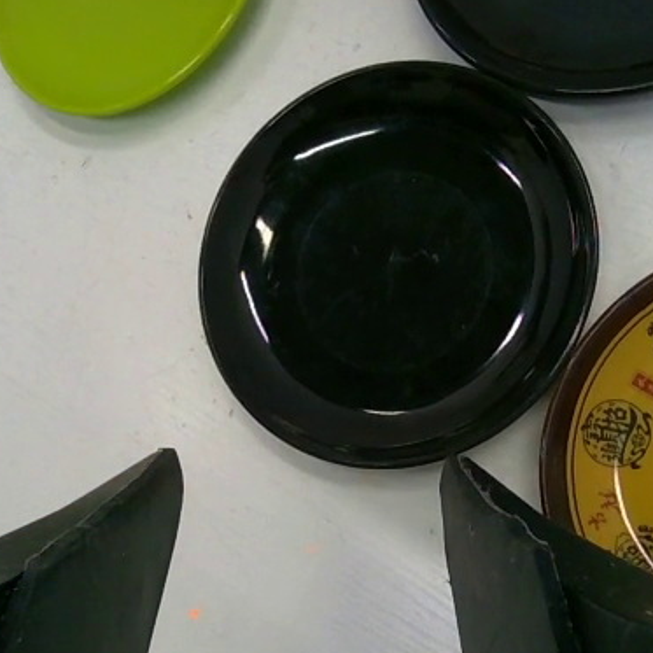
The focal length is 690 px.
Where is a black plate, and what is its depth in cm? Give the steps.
Location: (401, 244)
Edge pixels: (398, 63), (398, 466)
Apparent span = 466 - 63 = 403 px
Actual span ≈ 14.8 cm
Distance from the camera = focal length · actual span / apparent span = 690 · 14.8 / 403 = 25.3 cm
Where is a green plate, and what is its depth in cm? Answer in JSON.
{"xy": [95, 39], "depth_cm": 32.1}
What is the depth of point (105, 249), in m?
0.316
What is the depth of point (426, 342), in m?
0.255
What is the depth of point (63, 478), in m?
0.315
